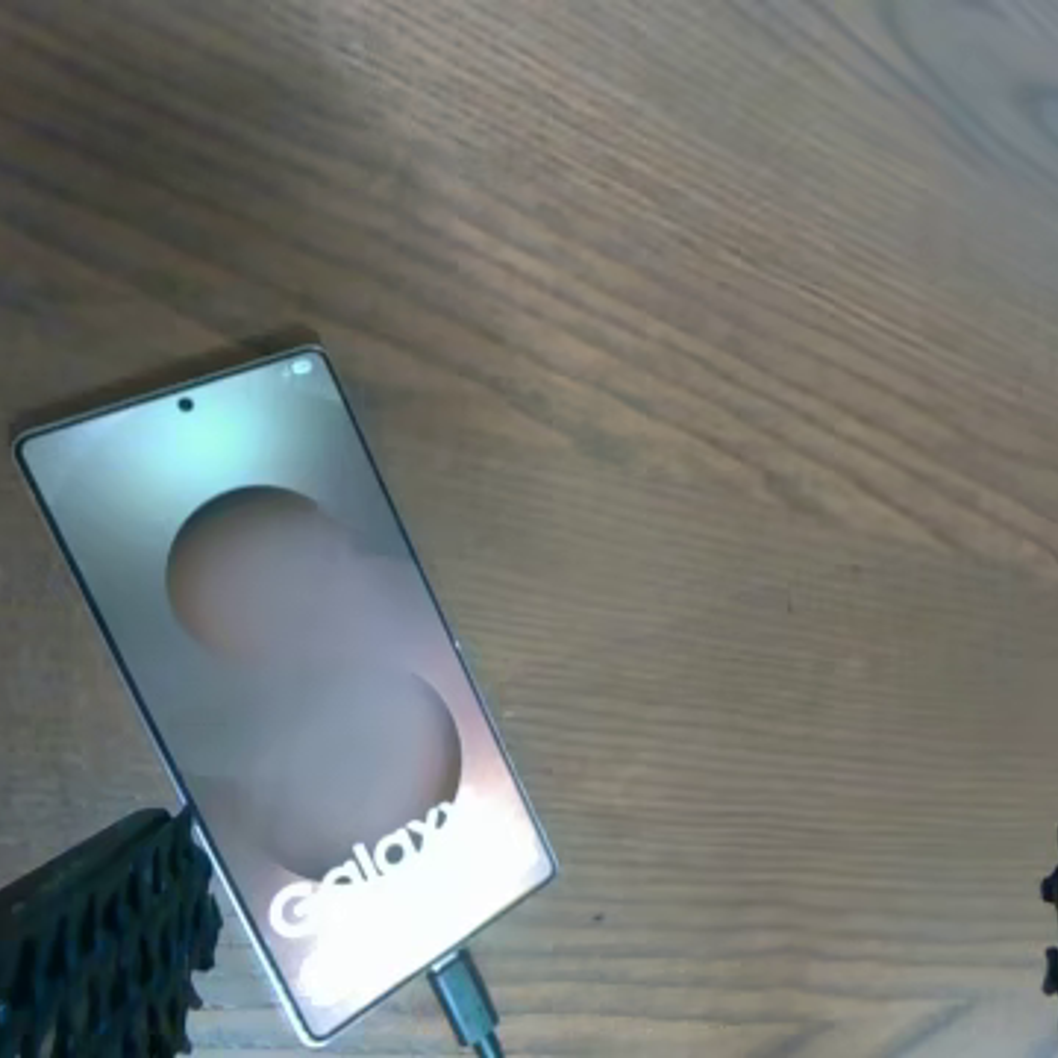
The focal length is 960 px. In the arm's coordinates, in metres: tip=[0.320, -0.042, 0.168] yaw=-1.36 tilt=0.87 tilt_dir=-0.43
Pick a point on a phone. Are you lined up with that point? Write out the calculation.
Phone: pixel (213, 498)
Spot straight below the gripper: (243, 778)
Error right in the image ≈ -0.014 m
Error up in the image ≈ 0.067 m
Image right, in the arm's axes = (cos(yaw), sin(yaw)) = (cos(-1.36), sin(-1.36)) = (0.209, -0.978)
Image up, in the arm's axes = (-sin(yaw), cos(yaw)) = (0.978, 0.209)
Move = error right × image right + error up × image up = -0.014 × (0.209, -0.978) + 0.067 × (0.978, 0.209) = (0.063, 0.028) m
New position = tip + move = (0.320, -0.042) + (0.063, 0.028) = (0.383, -0.014) m
Distance to move = √(0.063² + 0.028²) = 0.069 m
Lined up (within 0.02 m)? 0.069 ≥ 0.02, so no
